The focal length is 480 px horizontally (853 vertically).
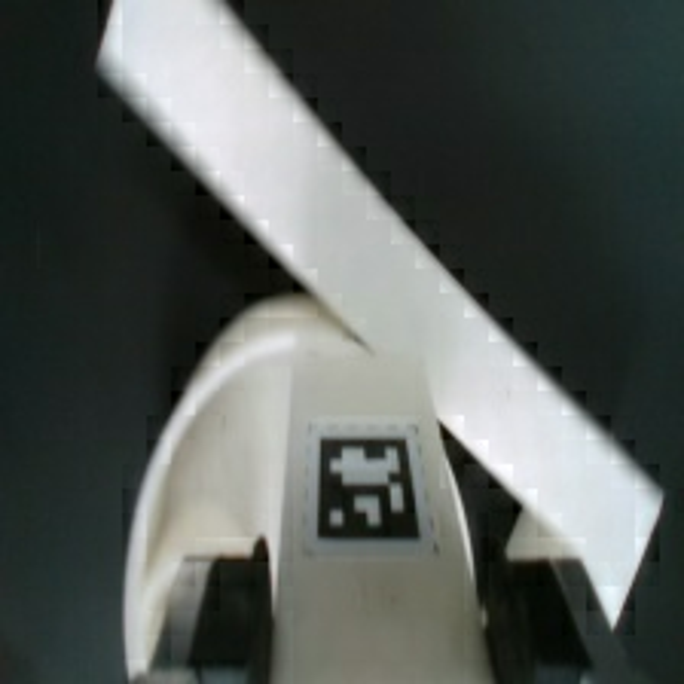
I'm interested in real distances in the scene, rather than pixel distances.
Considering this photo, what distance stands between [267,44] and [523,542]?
0.13 meters

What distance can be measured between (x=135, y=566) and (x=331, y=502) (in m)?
0.06

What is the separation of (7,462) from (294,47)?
0.12m

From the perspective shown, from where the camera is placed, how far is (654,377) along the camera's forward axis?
0.559 ft

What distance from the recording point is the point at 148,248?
0.502 feet

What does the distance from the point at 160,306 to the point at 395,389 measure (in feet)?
0.29

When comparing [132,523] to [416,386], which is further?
[132,523]

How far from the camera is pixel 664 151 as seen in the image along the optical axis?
0.16 meters

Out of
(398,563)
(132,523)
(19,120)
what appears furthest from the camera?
(132,523)

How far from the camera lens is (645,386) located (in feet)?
0.56

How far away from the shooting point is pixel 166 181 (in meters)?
0.15

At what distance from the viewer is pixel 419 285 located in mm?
129

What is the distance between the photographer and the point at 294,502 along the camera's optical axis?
0.08 m

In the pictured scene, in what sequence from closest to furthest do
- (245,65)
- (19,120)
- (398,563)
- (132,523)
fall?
1. (398,563)
2. (245,65)
3. (19,120)
4. (132,523)

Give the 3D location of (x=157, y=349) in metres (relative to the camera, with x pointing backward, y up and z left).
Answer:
(-0.158, -0.002, 0.062)

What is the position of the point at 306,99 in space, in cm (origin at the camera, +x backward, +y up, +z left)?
(-14.9, 4.1, 1.2)

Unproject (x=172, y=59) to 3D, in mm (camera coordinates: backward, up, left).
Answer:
(-116, 37, 42)

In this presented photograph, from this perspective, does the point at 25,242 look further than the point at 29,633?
No

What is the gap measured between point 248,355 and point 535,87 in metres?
0.10

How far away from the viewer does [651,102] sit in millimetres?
155

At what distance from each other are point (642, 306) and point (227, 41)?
0.14 m

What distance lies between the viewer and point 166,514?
120 millimetres
